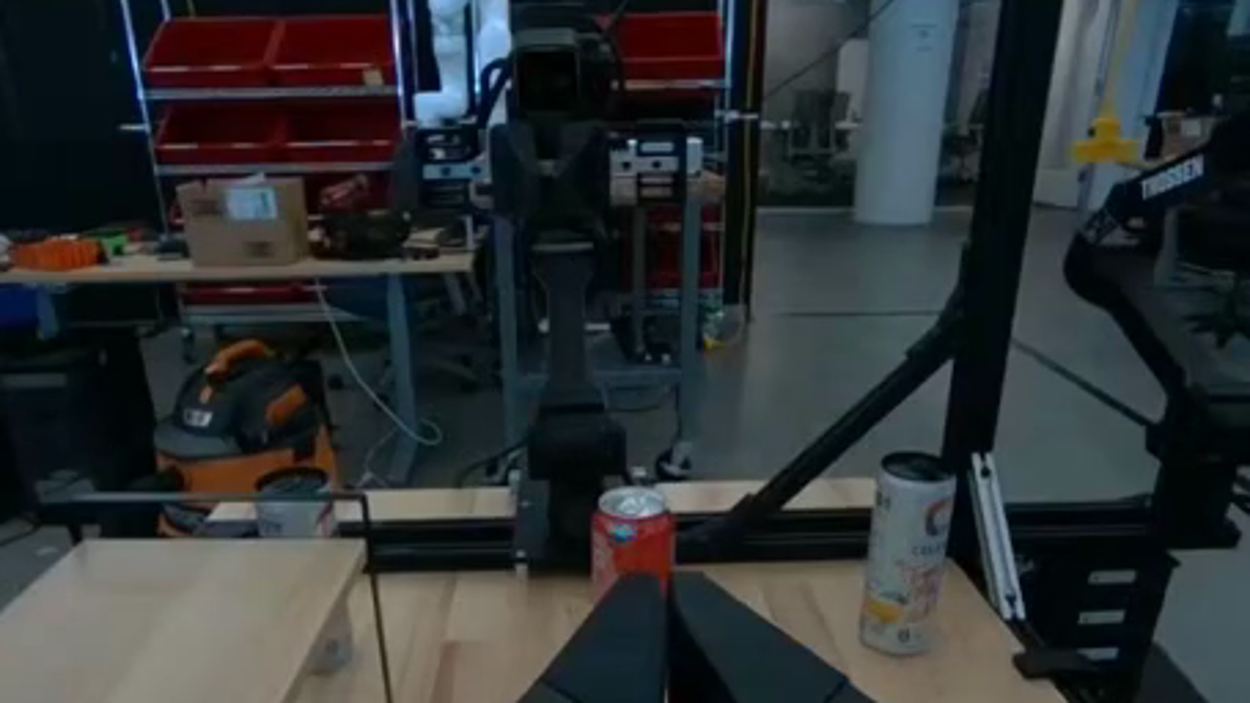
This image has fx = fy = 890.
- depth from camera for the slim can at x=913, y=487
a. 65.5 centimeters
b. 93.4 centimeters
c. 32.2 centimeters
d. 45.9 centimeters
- a
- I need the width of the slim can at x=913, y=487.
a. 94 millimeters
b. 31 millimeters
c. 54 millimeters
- c
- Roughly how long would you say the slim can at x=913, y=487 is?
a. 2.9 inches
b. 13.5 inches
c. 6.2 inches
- c
